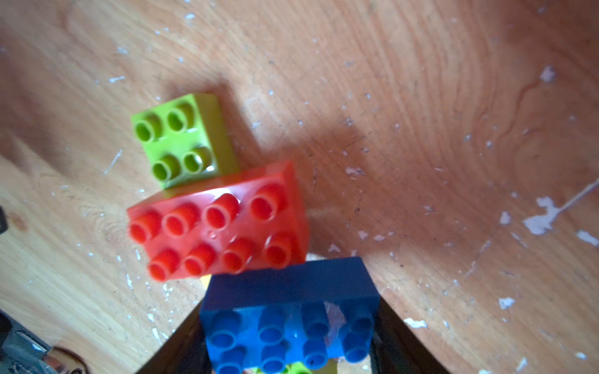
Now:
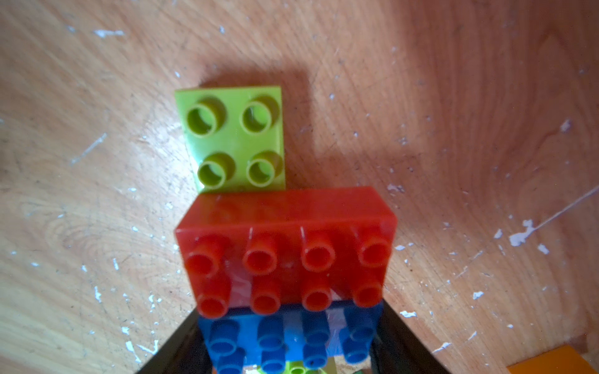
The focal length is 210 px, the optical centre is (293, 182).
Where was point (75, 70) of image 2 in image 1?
[101, 108]
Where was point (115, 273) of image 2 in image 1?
[139, 263]
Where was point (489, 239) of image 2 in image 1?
[494, 225]
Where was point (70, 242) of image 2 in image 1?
[109, 236]
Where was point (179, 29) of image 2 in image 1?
[154, 66]
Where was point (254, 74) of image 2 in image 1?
[208, 87]
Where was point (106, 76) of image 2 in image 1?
[117, 108]
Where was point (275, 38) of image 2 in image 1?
[217, 56]
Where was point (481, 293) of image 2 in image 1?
[511, 300]
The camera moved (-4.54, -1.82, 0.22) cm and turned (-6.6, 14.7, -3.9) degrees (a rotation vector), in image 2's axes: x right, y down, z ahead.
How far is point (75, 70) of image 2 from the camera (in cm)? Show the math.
Match in image 1: (101, 108)
Lens distortion: small, but non-square pixels can throw off triangulation
Estimated depth ≈ 7.5 cm
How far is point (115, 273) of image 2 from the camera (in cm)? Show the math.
Match in image 1: (139, 263)
Lens distortion: small
Without the rotation = (139, 263) rotated by (6.6, -14.7, 3.9) degrees = (38, 239)
Disparity in x = 38 − 115 = -77 px
Pixels from centre = 38 − 293 = -255 px
Depth = (focal length × move right − pixels from centre × move ahead) ÷ disparity = (210 × (-4.54) − (-255) × 0.22) ÷ (-77) = (-953.4 − (-56.1)) ÷ (-77) = -897.3 ÷ (-77) = 11.7 cm
